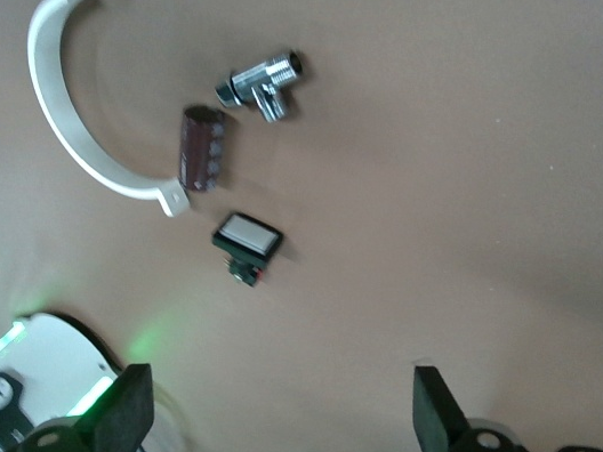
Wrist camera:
Q1. Which one is farther, camera-wise: the spot at <25, 51> or the spot at <340, 139>?
A1. The spot at <25, 51>.

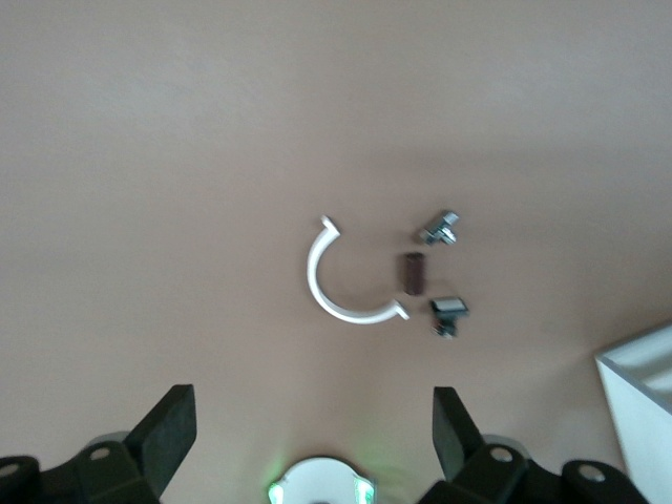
Q2. Which one is farther, camera-wise: the spot at <251, 485> or the spot at <20, 234>?
A2. The spot at <251, 485>.

